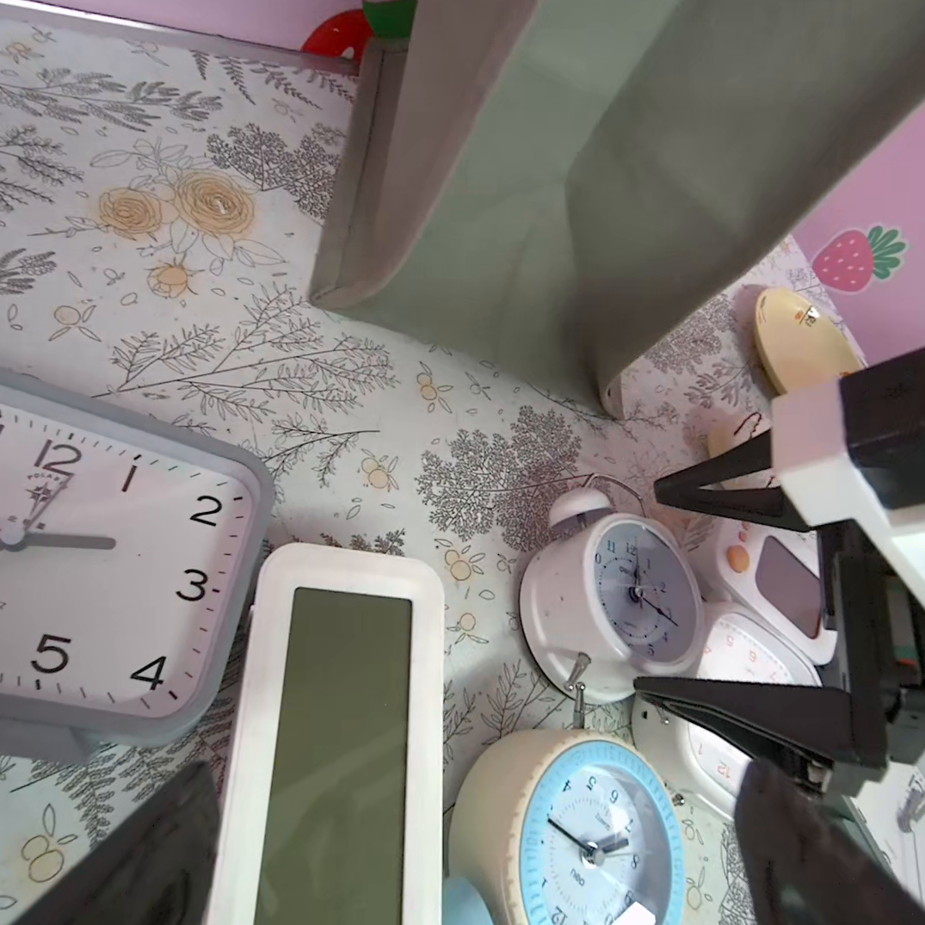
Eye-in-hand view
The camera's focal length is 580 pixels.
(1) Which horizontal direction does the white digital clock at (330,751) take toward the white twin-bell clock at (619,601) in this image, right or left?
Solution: Right.
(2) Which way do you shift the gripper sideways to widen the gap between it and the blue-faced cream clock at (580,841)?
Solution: Left.
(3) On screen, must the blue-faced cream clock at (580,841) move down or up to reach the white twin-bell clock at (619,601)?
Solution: Up.
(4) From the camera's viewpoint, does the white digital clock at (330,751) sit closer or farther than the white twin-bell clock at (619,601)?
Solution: Closer.
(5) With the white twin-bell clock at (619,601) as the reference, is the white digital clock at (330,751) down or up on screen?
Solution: Down.
